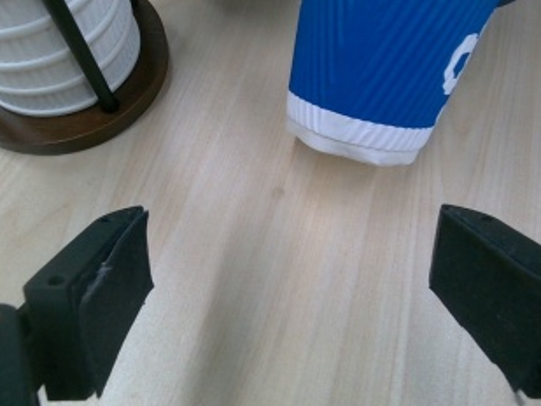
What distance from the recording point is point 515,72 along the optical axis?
0.713 ft

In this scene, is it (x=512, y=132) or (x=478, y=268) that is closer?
(x=478, y=268)

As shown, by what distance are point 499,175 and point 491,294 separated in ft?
0.439

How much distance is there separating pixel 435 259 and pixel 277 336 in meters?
0.077

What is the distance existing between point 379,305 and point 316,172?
0.213 feet

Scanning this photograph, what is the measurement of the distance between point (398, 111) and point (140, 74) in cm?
11.9

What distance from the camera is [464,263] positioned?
0.280ft

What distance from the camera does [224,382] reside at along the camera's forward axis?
0.142m

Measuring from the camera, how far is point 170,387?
14.0 cm

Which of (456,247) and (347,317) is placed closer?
(456,247)

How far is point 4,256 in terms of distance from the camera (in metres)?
0.152

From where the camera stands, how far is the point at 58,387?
66mm

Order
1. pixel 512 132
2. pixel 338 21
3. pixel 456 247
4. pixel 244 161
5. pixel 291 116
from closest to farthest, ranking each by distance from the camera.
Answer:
1. pixel 456 247
2. pixel 338 21
3. pixel 291 116
4. pixel 244 161
5. pixel 512 132

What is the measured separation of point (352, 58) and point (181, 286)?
0.352 ft

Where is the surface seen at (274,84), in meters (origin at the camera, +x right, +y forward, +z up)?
(0.001, 0.198, 0.061)

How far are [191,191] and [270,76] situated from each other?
0.077 metres

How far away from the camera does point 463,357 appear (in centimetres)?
15.4

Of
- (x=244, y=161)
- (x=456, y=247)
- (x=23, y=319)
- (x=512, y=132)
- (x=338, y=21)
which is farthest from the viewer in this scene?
(x=512, y=132)

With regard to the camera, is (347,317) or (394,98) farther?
(347,317)

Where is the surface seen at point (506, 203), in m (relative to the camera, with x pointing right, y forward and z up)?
(0.111, 0.183, 0.000)

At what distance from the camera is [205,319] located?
0.150 metres

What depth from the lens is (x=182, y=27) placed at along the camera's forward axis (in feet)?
0.681

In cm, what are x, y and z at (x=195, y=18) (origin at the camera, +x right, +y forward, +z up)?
(-4.3, 21.1, 10.4)
